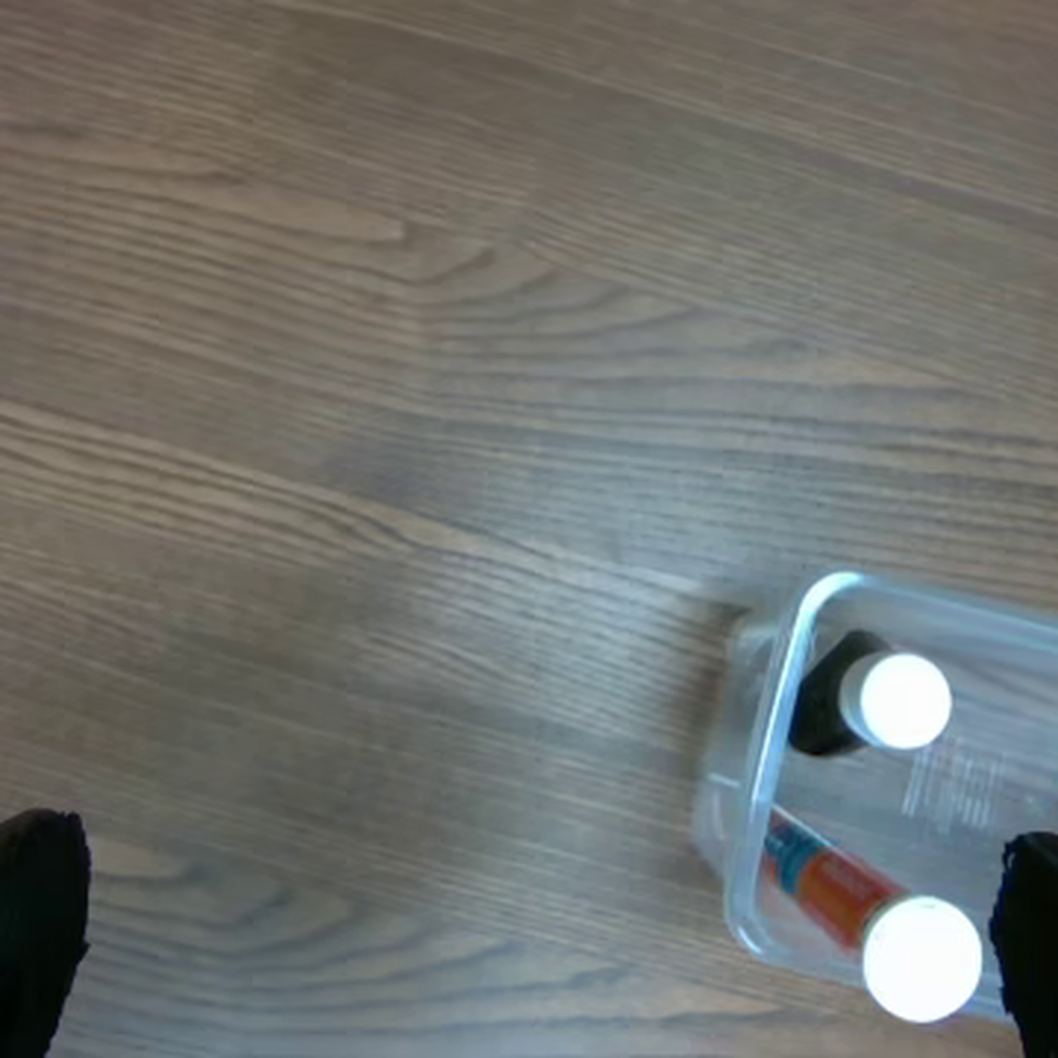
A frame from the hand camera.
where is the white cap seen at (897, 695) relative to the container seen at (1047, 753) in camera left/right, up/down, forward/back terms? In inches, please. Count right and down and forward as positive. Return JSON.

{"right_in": -4.4, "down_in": -1.9, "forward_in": -4.7}

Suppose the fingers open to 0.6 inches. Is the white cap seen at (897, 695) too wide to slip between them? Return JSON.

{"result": true}

